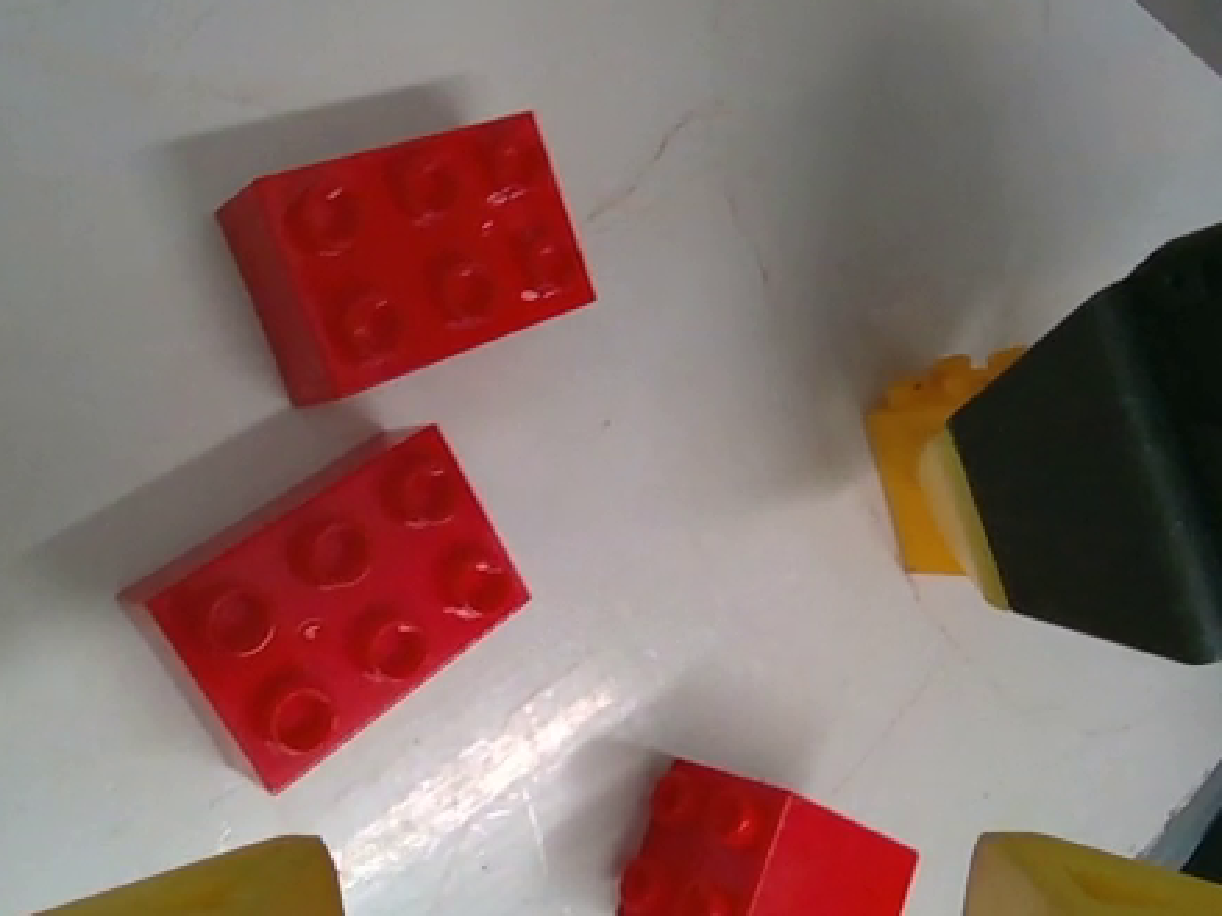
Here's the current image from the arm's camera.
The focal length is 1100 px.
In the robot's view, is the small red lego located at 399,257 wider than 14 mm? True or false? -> true
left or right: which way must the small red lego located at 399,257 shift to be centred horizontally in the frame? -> right
